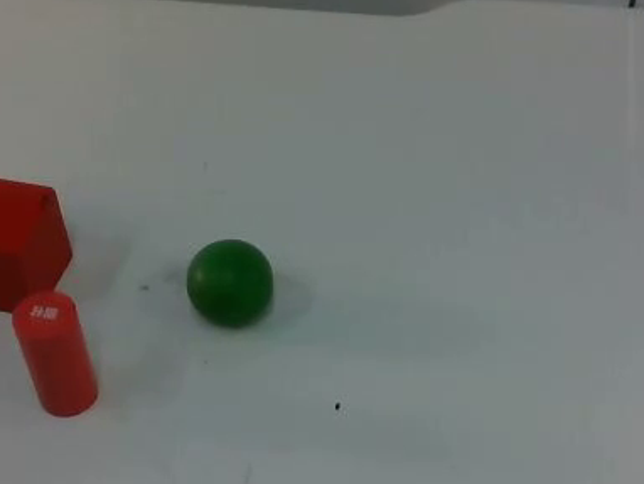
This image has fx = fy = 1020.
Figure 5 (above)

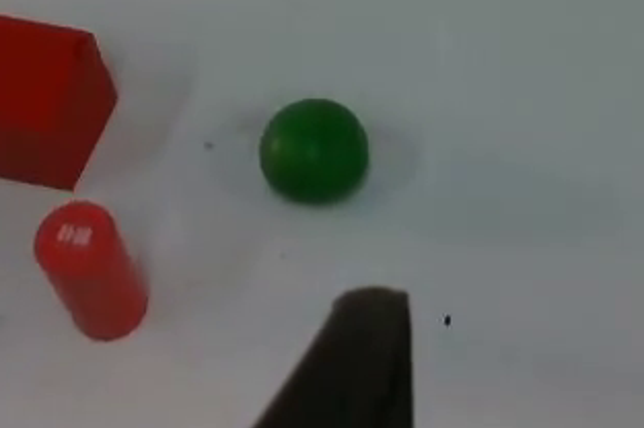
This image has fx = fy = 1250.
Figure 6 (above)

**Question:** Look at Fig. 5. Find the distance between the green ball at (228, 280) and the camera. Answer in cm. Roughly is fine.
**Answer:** 51

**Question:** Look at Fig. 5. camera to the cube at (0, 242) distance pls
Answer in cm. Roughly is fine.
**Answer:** 51

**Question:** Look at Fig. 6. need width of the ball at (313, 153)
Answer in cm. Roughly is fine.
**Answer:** 4

